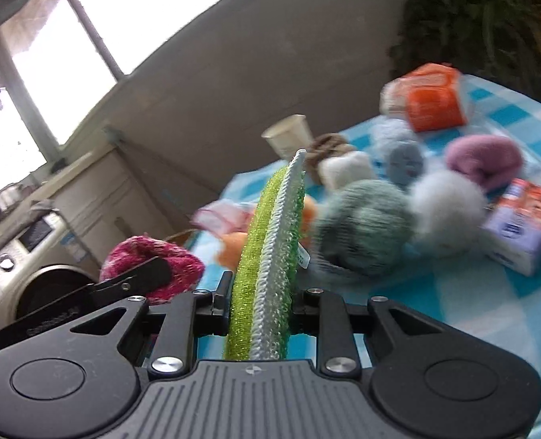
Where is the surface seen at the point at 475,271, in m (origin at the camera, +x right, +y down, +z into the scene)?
(0.165, 0.043, 0.195)

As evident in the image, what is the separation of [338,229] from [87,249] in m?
1.041

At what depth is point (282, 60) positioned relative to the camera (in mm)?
989

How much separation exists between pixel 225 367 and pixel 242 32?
1161 mm

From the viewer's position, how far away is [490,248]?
19.3 centimetres

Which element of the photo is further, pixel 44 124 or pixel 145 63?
pixel 44 124

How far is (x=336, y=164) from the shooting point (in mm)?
334

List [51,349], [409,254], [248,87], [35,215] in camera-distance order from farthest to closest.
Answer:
[248,87]
[35,215]
[409,254]
[51,349]

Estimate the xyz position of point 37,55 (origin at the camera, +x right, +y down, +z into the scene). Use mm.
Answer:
(-1398, -979, 1162)

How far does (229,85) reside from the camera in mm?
1097

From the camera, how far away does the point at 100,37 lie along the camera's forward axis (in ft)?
3.462

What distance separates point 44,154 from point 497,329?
209.3 centimetres

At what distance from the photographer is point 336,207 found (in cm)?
25.3

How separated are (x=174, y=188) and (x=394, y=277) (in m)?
1.371

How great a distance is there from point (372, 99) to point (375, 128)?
0.743 m

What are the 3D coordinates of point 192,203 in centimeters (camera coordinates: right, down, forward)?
(-39.9, -8.3, 148.2)

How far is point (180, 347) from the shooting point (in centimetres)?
6.5

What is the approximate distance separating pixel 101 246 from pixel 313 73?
3.545 ft

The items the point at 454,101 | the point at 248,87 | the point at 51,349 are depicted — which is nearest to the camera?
the point at 51,349

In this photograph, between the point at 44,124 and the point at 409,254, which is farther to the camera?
the point at 44,124

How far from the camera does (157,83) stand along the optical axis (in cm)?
115.4

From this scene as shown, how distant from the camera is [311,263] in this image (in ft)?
0.996

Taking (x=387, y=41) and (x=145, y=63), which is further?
(x=145, y=63)
